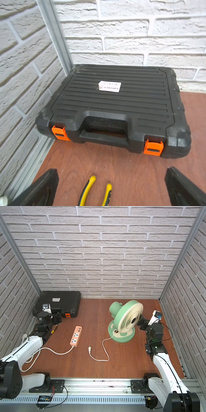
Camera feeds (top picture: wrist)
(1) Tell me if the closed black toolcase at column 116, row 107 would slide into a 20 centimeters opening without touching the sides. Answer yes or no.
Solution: no
